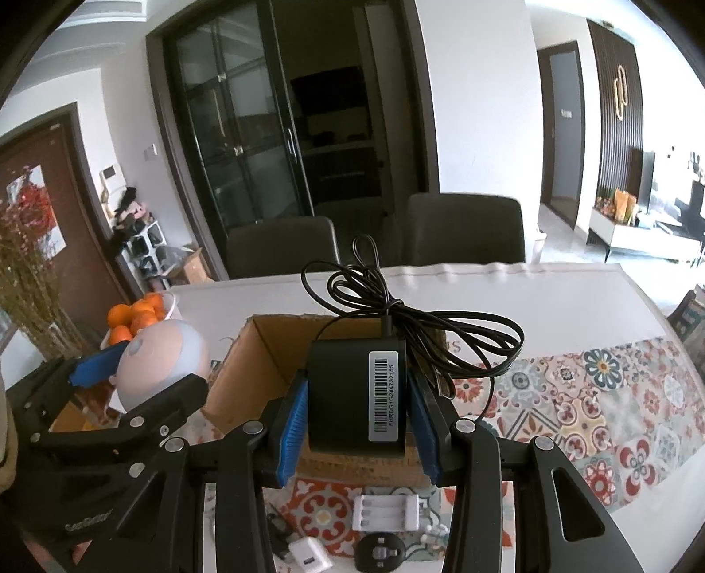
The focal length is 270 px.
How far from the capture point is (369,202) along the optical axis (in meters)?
3.169

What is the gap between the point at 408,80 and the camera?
1.152 metres

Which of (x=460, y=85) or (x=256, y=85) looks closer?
(x=460, y=85)

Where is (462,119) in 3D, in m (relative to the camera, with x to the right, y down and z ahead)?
(0.521, -0.819, 1.065)

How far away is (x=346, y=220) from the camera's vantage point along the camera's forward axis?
281.2 centimetres

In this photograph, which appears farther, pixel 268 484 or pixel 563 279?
pixel 563 279

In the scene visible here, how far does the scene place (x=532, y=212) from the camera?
1.283m

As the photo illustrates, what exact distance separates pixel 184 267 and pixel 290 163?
95.8cm

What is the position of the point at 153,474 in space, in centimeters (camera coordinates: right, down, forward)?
(-5.8, 5.3, 4.9)

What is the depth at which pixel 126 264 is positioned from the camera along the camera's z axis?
60.04 inches

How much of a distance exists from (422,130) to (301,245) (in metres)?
0.948

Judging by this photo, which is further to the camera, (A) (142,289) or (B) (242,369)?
(A) (142,289)

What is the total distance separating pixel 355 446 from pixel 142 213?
6.993 ft

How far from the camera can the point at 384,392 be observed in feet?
0.337

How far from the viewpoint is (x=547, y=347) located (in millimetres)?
380

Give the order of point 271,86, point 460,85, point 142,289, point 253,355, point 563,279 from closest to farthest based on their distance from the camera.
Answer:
point 253,355, point 563,279, point 460,85, point 271,86, point 142,289

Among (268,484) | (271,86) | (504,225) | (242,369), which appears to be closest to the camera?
(268,484)

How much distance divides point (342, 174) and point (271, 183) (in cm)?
181.1

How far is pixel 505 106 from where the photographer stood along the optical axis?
97.5 cm

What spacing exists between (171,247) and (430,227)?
1.709m

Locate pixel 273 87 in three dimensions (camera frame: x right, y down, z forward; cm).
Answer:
(-43.0, -108.6, 114.9)

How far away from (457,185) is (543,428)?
1268mm

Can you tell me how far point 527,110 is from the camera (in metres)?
0.954
